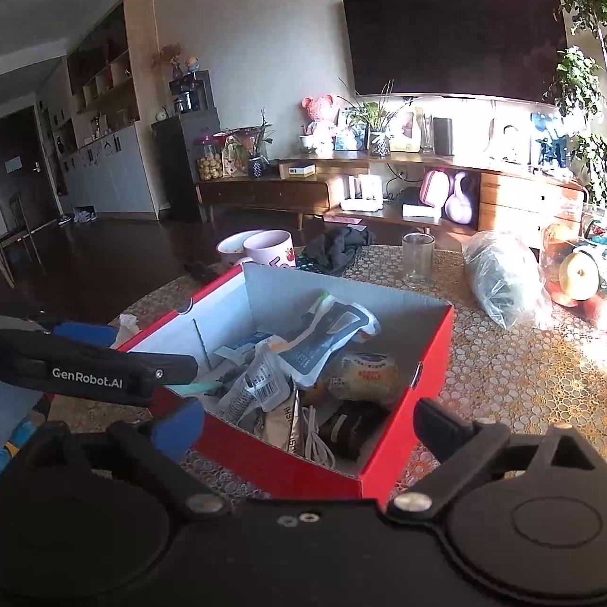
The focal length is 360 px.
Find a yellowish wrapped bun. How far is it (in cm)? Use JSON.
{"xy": [365, 374], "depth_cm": 33.5}
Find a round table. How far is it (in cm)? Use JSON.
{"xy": [531, 398], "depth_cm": 34.0}
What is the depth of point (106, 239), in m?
2.896
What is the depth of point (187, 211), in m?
2.689
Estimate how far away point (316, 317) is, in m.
0.382
